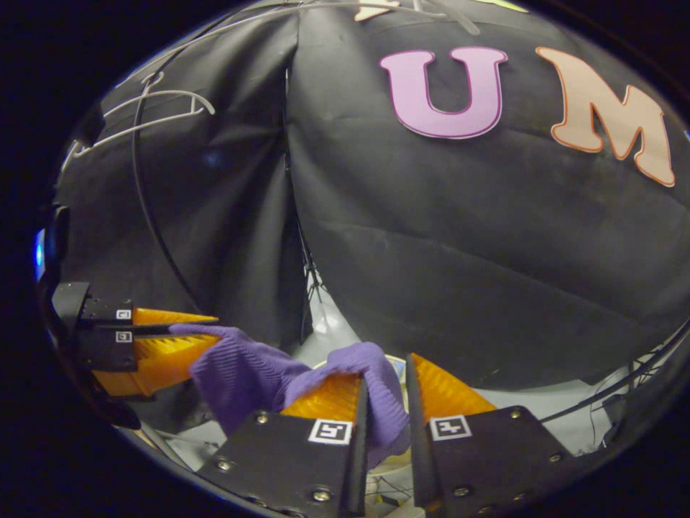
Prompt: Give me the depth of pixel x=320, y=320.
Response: 107.8 cm

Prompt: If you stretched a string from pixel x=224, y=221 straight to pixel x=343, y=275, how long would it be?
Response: 46.5 cm

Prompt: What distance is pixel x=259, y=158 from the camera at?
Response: 64.2 cm

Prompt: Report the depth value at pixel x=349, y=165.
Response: 58.7 cm

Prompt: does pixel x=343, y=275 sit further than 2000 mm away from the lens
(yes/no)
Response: no

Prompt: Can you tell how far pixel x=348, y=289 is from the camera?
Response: 84.9 cm

